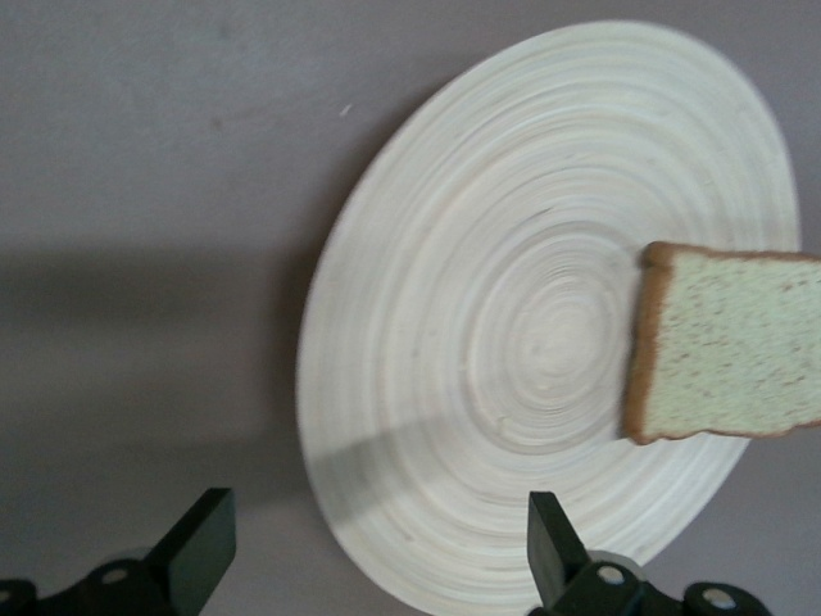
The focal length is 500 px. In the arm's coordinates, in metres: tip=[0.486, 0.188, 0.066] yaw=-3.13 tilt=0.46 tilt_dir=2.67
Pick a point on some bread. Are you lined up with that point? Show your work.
Bread: pixel (725, 362)
Spot straight below the gripper: (345, 437)
Error right in the picture ~ 0.217 m
Error up in the picture ~ -0.004 m
Picture right, in the arm's axes = (cos(yaw), sin(yaw)) = (cos(-3.13), sin(-3.13)) = (-1.000, -0.012)
Picture up, in the arm's axes = (-sin(yaw), cos(yaw)) = (0.012, -1.000)
Move = error right * picture right + error up * picture up = 0.217 * (-1.000, -0.012) + (-0.004) * (0.012, -1.000) = (-0.217, 0.001) m
Target = tip + move = (0.486, 0.188) + (-0.217, 0.001) = (0.269, 0.189) m
Length of the move = sqrt((-0.217)**2 + 0.001**2) = 0.217 m
Lined up (within 0.02 m)? 0.217 >= 0.02, so no
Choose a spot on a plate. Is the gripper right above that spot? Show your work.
Plate: pixel (466, 340)
Spot straight below the gripper: (345, 437)
Error right in the picture ~ 0.066 m
Error up in the picture ~ 0.025 m
Picture right, in the arm's axes = (cos(yaw), sin(yaw)) = (cos(-3.13), sin(-3.13)) = (-1.000, -0.012)
Picture up, in the arm's axes = (-sin(yaw), cos(yaw)) = (0.012, -1.000)
Move = error right * picture right + error up * picture up = 0.066 * (-1.000, -0.012) + 0.025 * (0.012, -1.000) = (-0.066, -0.026) m
Target = tip + move = (0.486, 0.188) + (-0.066, -0.026) = (0.420, 0.162) m
Length of the move = sqrt((-0.066)**2 + (-0.026)**2) = 0.071 m
Lined up (within 0.02 m)? 0.071 >= 0.02, so no
